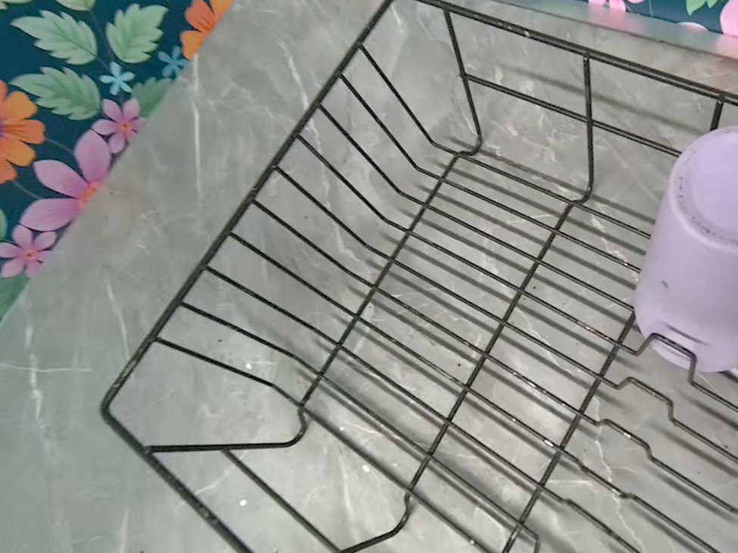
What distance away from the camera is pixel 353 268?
463 millimetres

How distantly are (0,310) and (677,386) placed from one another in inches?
29.29

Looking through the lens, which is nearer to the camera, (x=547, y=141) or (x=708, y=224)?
(x=708, y=224)

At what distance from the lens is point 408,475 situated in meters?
0.369

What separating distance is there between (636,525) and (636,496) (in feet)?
0.099

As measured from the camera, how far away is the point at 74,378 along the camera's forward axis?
562 millimetres

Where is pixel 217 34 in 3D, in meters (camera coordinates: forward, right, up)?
(0.675, -0.164, 0.262)

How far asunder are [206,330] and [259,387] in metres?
0.084

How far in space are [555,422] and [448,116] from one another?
281mm

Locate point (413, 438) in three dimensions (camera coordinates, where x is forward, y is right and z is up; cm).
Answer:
(37.8, 3.5, -11.3)

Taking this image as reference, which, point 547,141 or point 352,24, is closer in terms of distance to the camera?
point 547,141

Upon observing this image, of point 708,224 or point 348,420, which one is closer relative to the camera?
point 708,224

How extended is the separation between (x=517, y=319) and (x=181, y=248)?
35.3 centimetres

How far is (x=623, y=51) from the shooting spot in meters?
0.415

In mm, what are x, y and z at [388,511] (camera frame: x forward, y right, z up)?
(367, 16, -160)

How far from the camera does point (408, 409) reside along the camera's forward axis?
38.8 cm

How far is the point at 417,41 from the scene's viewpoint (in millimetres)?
532

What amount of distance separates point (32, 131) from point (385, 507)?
0.565m

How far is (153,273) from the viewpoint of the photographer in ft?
1.871

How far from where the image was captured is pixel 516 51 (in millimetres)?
470

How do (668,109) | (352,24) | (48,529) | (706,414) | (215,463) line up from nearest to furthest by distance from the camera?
(706,414) → (668,109) → (215,463) → (48,529) → (352,24)

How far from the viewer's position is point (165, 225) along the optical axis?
589 mm

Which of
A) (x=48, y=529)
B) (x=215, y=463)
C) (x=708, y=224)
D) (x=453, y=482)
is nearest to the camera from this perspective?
(x=708, y=224)
